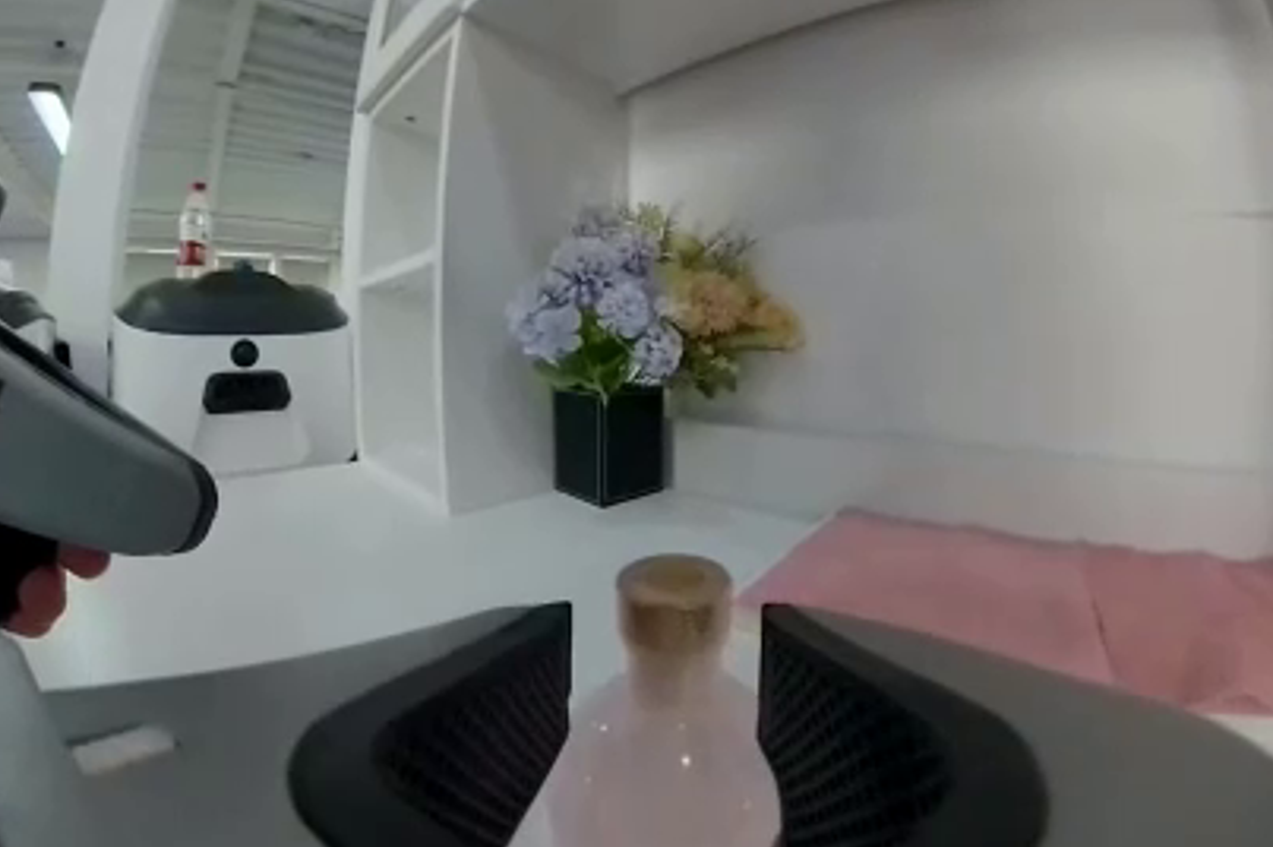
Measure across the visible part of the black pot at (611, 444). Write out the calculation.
Actual span ≈ 11.8 cm
Edge pixels: (555, 449), (669, 445)
Apparent span = √((669 - 555)² + (449 - 445)²) = 114 px
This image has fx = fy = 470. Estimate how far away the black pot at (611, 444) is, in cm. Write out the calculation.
Distance = focal length · actual span / apparent span = 470 · 11.8 / 114 = 48.6 cm
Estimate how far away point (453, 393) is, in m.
0.41
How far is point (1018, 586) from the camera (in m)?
0.24
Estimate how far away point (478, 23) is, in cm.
38.9
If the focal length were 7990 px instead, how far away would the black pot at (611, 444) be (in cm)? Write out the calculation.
Distance = focal length · actual span / apparent span = 7990 · 11.8 / 114 = 827.0 cm
